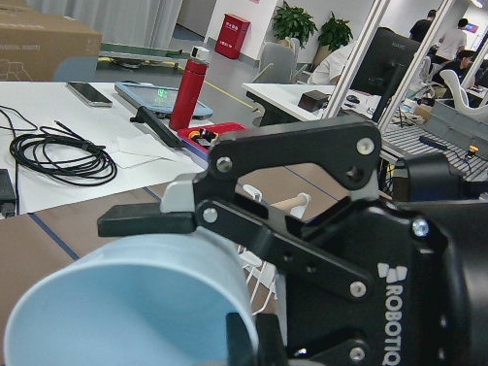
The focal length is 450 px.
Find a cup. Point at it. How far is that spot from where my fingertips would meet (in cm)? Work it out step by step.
Where the fingertips would meet: pixel (258, 340), depth ≈ 16.0 cm
Cup: pixel (136, 311), depth ≈ 20.0 cm
Ahead = object depth − fingertip depth = 20.0 − 16.0 = 4.0 cm
Right of the fingertips ≈ -5.1 cm
Down from the fingertips ≈ 0.1 cm
Total distance = √(ahead² + right² + down²) = √(4.0² + (-5.1)² + 0.1²) = 6.5 cm
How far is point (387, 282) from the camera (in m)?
0.16
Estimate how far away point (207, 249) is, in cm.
16.4
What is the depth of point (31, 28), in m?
2.75
